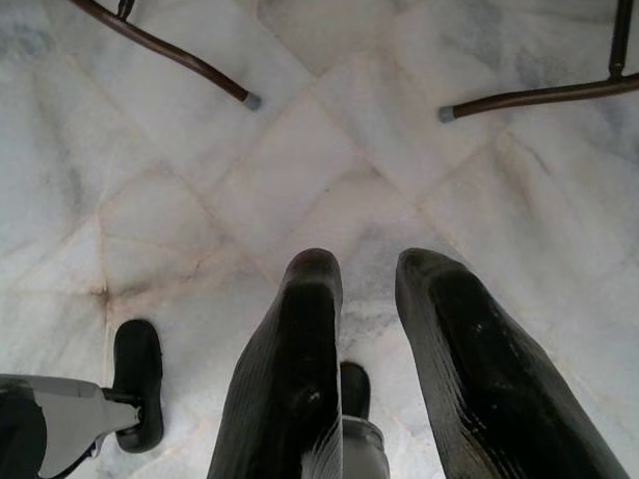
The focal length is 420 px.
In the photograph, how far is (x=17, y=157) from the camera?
753 mm

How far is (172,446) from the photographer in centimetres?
65.4

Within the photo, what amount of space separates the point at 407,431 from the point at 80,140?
2.430ft

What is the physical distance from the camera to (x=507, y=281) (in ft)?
2.195

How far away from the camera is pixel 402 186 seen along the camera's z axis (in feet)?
2.307

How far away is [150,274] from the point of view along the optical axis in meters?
0.699

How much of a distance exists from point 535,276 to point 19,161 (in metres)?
0.912

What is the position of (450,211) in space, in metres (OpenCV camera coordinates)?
(0.217, -0.046, 0.692)

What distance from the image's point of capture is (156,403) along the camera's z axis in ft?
2.119

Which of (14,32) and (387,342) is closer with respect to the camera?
(387,342)

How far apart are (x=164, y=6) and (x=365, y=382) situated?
0.773m

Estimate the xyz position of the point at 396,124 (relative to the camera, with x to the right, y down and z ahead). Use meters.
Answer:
(0.133, -0.199, 0.723)

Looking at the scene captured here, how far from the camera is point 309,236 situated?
2.286 ft

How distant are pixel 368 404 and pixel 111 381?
409 mm

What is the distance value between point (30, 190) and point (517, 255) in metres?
0.842

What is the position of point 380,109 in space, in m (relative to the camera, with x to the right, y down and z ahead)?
(0.107, -0.227, 0.730)

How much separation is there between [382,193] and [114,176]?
1.532ft

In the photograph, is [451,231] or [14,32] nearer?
[451,231]

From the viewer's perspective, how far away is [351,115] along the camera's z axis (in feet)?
2.397

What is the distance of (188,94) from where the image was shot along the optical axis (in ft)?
2.473
